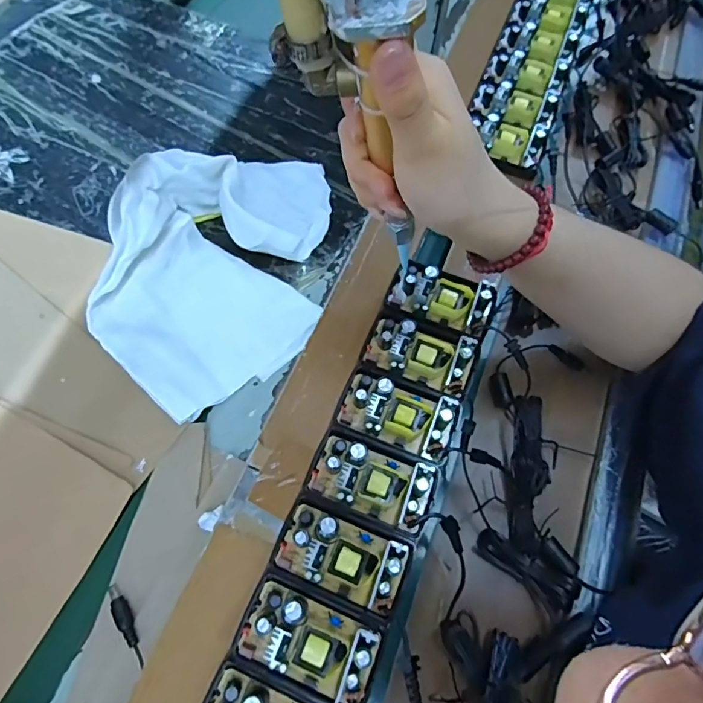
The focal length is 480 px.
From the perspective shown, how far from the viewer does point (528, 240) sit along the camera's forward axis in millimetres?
260

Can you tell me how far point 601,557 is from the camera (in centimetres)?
33.8

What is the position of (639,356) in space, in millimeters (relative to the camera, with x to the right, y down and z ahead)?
(202, 3, 333)

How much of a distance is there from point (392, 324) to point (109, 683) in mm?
302

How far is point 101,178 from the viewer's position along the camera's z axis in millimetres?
480

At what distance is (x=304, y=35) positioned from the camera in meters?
0.190

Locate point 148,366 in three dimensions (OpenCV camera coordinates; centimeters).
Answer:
(-16.4, 1.2, 38.5)

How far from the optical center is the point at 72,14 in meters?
0.574

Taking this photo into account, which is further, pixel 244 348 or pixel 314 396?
pixel 244 348

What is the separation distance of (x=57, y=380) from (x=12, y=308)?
0.105 metres

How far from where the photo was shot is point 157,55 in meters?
0.553

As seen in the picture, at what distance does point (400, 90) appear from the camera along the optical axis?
18.9 cm

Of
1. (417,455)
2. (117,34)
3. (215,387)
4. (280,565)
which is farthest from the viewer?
(117,34)

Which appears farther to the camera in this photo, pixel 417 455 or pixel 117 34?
pixel 117 34

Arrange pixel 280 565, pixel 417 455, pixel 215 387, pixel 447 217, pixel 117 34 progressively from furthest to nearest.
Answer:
pixel 117 34, pixel 215 387, pixel 417 455, pixel 280 565, pixel 447 217

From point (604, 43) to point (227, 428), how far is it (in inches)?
23.26

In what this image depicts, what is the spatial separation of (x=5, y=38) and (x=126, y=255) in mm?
389

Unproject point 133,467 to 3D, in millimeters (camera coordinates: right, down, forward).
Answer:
(-168, 89, 369)

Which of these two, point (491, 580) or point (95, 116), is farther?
point (95, 116)

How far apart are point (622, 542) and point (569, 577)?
0.176 ft

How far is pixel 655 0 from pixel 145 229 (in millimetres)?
706

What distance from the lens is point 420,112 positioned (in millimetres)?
201

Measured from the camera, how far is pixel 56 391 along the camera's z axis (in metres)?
0.393
